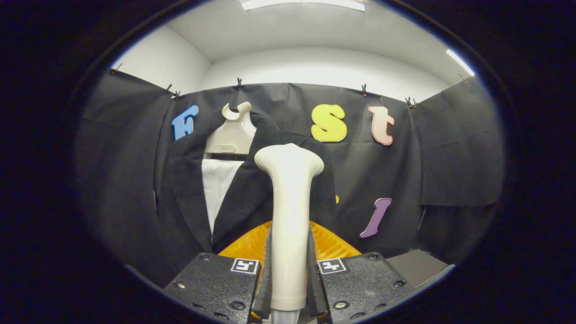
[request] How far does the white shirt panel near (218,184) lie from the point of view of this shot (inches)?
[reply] The camera is 9.3in from the white shirt panel near (218,184).
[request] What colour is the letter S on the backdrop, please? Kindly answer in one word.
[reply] Yellow
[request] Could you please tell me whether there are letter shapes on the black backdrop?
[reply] Yes, there are.
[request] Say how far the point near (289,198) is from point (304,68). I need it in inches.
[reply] roughly 47.5in
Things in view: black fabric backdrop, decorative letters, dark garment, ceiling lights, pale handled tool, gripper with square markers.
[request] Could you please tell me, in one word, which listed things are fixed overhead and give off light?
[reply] Lights
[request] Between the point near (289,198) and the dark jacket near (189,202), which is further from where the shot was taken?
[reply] The dark jacket is further away.
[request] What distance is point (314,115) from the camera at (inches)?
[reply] 29.1in.
